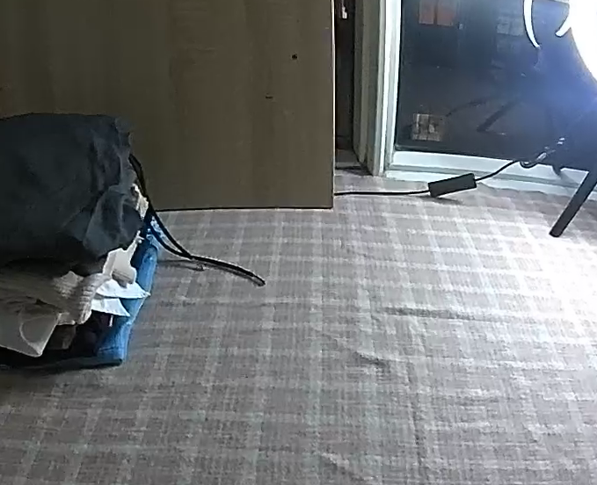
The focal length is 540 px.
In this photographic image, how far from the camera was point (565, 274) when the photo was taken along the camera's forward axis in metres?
0.640

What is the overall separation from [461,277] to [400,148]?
12.57 inches

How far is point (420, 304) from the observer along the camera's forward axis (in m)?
0.575

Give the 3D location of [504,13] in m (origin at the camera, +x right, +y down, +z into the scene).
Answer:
(0.313, -0.368, 0.743)

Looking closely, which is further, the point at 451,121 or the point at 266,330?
the point at 451,121

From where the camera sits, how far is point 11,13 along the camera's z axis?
24.49 inches

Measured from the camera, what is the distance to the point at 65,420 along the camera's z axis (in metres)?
0.430

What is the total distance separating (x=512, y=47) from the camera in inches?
30.46

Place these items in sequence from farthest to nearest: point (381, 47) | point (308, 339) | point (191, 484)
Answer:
point (381, 47), point (308, 339), point (191, 484)

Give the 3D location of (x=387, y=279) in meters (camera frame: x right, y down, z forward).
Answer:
(0.101, 0.041, 0.611)

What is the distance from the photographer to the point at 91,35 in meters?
0.647

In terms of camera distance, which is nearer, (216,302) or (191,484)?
(191,484)

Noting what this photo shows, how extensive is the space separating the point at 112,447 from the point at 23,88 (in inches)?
20.70

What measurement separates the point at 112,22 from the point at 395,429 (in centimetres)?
59.2

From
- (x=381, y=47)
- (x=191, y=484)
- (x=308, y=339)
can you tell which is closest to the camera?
(x=191, y=484)

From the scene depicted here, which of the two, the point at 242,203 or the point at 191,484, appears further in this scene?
the point at 242,203

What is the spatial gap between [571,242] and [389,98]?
334 millimetres

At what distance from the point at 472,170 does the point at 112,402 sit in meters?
0.670

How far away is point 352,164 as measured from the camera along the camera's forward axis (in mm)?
859

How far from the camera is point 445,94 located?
824 mm

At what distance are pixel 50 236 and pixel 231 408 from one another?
21.2cm

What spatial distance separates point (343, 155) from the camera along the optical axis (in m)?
0.868

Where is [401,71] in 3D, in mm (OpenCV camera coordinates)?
(159, -271, 805)
